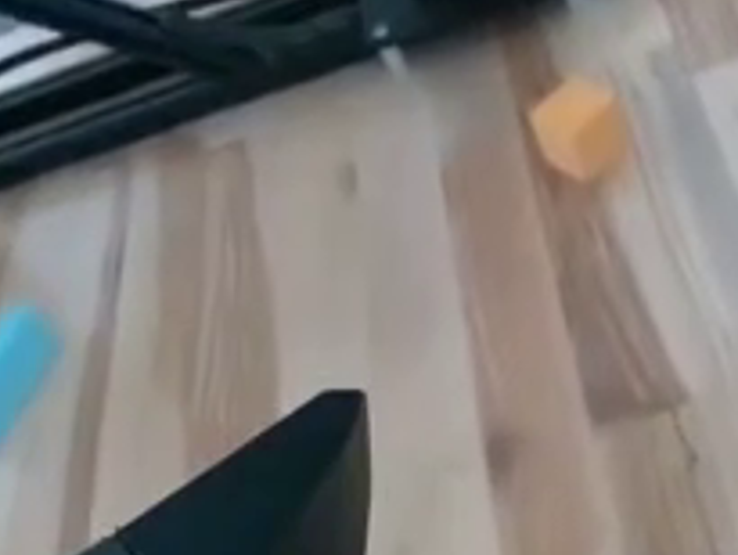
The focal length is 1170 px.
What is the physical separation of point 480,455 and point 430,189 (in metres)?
0.164

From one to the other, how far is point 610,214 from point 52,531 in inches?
11.24

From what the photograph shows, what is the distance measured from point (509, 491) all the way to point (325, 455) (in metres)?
0.373

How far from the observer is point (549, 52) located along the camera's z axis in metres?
0.618

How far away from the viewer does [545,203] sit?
21.49 inches

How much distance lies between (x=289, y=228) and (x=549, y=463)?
0.699 feet

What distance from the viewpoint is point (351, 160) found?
2.042ft

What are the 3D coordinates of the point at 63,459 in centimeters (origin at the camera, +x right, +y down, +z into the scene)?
(-14.0, 8.4, 56.0)

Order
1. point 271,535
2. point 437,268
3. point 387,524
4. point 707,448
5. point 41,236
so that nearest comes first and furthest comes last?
1. point 271,535
2. point 707,448
3. point 387,524
4. point 437,268
5. point 41,236

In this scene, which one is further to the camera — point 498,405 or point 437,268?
point 437,268

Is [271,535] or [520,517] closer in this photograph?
[271,535]

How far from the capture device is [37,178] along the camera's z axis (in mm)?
727

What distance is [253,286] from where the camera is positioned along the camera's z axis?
1.926 feet

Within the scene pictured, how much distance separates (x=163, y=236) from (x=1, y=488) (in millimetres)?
156

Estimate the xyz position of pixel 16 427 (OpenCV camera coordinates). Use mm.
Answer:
(-169, 72, 588)

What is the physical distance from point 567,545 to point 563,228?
0.161 m

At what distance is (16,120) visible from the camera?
0.747 metres

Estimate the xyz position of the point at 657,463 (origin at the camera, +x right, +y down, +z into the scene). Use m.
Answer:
(0.110, 0.070, 0.433)

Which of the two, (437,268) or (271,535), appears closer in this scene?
(271,535)

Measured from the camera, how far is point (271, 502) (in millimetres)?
81

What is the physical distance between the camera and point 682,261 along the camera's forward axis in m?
0.491

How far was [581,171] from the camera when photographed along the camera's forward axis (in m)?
0.540

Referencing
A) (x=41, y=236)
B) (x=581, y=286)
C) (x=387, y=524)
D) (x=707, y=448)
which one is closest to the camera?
(x=707, y=448)
